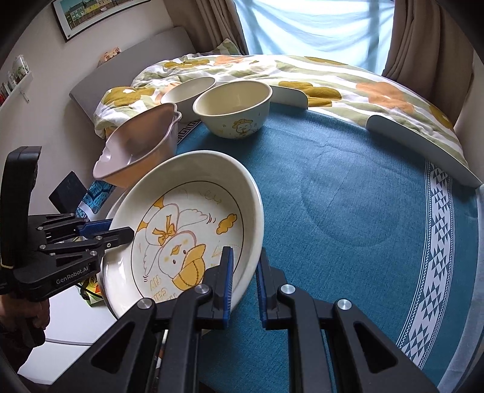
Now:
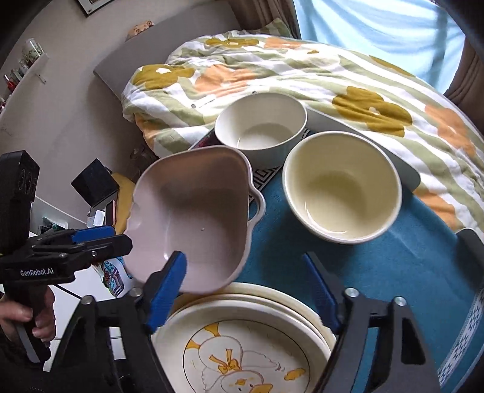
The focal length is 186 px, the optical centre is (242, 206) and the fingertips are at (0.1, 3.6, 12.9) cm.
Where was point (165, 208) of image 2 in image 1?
[128, 154]
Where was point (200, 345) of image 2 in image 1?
[148, 223]
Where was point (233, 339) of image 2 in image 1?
[173, 204]
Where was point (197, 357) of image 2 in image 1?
[143, 237]
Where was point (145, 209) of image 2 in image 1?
[114, 152]
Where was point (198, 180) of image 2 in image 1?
[150, 132]
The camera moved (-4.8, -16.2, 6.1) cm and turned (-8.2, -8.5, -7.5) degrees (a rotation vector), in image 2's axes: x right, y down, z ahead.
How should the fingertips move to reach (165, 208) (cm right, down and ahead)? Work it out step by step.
In image 1: (128, 154)
Lens distortion: too large to triangulate
Estimated depth ~ 23.5 cm
Right of the camera ~ -10.3 cm
Down from the camera ~ 0.2 cm
Offset = (right, down, depth) - fingertips = (-10.3, 0.2, 23.5) - (0.1, 3.6, 12.9) = (-10.4, -3.4, 10.6) cm
Between the fingers? no
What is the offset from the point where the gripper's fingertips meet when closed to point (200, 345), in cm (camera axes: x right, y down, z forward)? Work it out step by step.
In image 1: (148, 223)
Lens distortion: too large to triangulate
Estimated depth ~ 14.3 cm
Right of the camera ~ -4.1 cm
Down from the camera ~ 13.7 cm
Offset = (right, down, depth) - fingertips = (-4.1, 13.7, 14.3) - (0.1, 3.6, 12.9) = (-4.2, 10.1, 1.4) cm
Between the fingers? no
